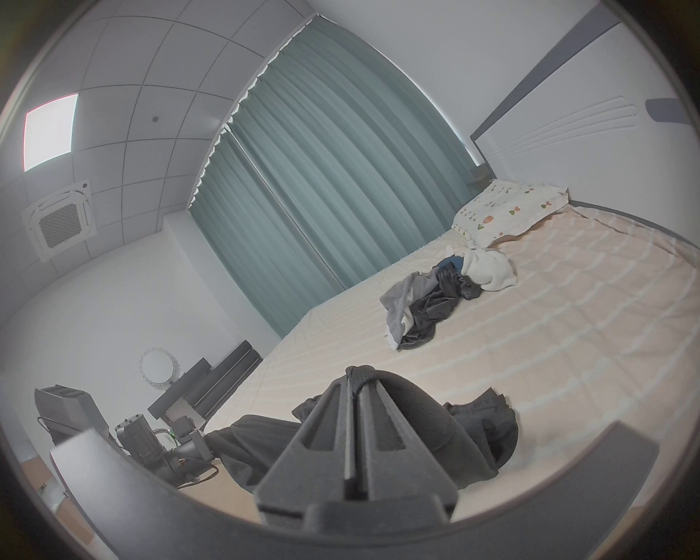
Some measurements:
Query: Tell me how far into the scene point (x=255, y=337) sits, measured from the camera. [meters]
Result: About 2.68 meters
Query: Tell me how far into the scene point (x=273, y=381) sits, measured from the camera. [meters]
Result: About 0.89 meters
Query: Tell me how far into the scene point (x=241, y=223) sits, measured from the camera. [meters]
Result: About 2.24 meters
Query: Tell me how far into the scene point (x=462, y=209) sits, measured from the camera. [meters]
Result: About 1.05 meters
Query: Tell me how far into the scene point (x=291, y=387) sits, measured from the camera. [meters]
Result: About 0.73 meters
Query: Tell me how far into the scene point (x=403, y=217) sits, measured from the camera. [meters]
Result: About 1.60 meters
Query: Please report the distance between the lens and point (x=389, y=217). [meters]
Result: About 1.64 meters
